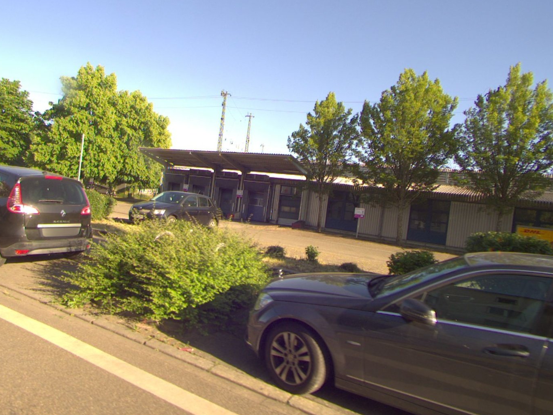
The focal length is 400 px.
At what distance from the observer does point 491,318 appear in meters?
4.31

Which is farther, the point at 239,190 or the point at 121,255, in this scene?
the point at 239,190

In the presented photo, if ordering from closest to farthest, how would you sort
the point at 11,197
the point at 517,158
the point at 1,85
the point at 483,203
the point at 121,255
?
1. the point at 121,255
2. the point at 11,197
3. the point at 517,158
4. the point at 483,203
5. the point at 1,85

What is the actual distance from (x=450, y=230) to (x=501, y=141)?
8.28 metres

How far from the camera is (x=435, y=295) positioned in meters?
3.24

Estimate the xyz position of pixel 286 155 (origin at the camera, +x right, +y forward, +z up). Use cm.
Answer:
(63, 2895, 358)

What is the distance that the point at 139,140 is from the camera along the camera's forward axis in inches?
1715

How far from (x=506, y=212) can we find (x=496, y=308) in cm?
2109

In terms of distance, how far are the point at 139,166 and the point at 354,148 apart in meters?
25.5

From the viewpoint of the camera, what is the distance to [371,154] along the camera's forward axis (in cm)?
2423

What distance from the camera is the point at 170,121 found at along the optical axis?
1753 inches

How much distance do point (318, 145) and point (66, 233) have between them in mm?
19620

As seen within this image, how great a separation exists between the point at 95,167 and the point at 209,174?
1359cm

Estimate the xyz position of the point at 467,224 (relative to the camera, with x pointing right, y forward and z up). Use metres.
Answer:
(12.43, 27.65, -1.04)

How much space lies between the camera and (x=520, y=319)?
4.12 metres

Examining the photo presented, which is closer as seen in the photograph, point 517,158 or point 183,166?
point 517,158

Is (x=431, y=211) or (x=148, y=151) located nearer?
(x=431, y=211)

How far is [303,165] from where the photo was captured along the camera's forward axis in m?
26.9

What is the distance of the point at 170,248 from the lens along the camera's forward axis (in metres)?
4.89

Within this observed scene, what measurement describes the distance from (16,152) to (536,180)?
48093 mm

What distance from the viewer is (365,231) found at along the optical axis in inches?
1200

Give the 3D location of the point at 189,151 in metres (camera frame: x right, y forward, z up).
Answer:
(-7.23, 32.75, 4.53)

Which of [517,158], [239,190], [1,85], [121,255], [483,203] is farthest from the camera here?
[1,85]
